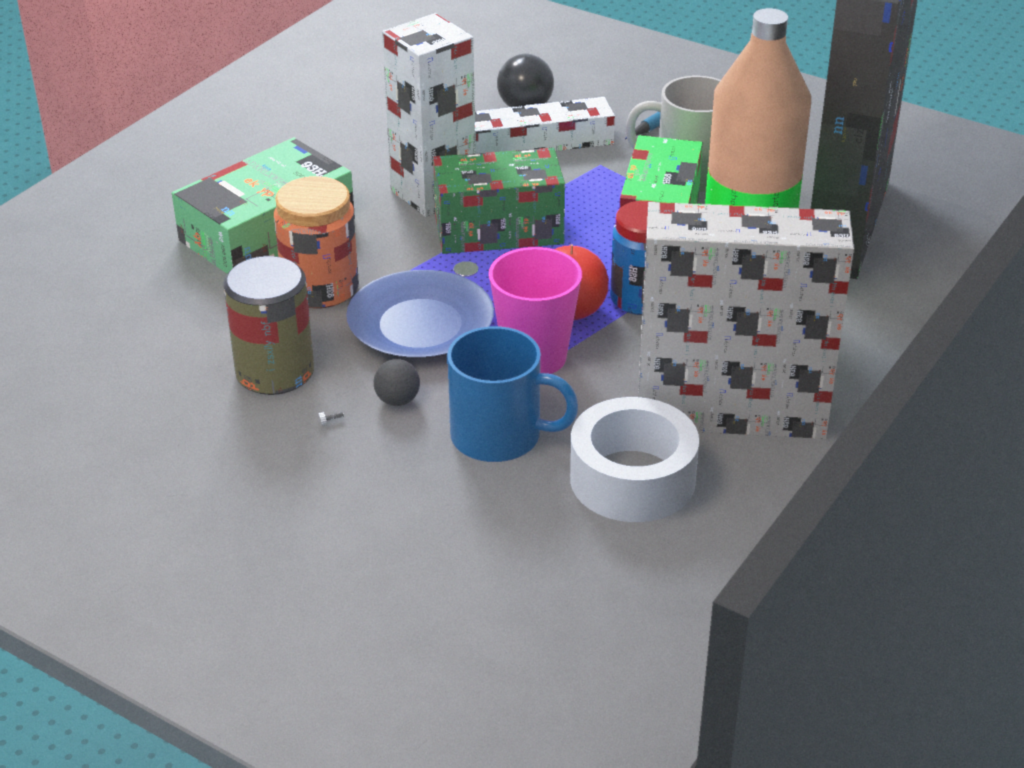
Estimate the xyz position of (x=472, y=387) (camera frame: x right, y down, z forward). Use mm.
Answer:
(-34, 3, 1457)

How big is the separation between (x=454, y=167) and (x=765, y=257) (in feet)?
1.468

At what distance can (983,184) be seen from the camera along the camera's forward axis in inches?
73.28

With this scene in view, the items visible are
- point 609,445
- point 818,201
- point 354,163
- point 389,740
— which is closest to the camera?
point 389,740

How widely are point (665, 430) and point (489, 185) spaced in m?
0.373

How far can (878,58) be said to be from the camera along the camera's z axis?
156.9cm

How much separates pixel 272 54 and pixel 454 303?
1.919 ft

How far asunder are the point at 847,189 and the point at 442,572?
0.580m

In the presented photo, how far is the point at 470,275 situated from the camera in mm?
1726

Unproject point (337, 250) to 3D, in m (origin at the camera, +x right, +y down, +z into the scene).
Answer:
(-0.169, -0.129, 1.645)

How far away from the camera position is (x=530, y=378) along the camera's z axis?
57.67 inches

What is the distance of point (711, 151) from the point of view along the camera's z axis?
5.162 ft

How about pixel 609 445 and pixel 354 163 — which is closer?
pixel 609 445

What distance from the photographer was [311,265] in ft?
5.400

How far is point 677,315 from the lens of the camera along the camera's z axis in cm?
145.6

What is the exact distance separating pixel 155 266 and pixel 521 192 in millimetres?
382

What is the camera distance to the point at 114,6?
10.069 feet

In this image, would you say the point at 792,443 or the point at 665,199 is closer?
the point at 792,443

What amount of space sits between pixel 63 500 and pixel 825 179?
0.780m

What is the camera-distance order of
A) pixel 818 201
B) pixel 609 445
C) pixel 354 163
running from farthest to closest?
1. pixel 354 163
2. pixel 818 201
3. pixel 609 445

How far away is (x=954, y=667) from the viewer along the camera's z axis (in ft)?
4.778

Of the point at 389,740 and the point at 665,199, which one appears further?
the point at 665,199

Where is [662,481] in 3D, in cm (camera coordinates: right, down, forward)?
(12.6, 8.1, 142.0)
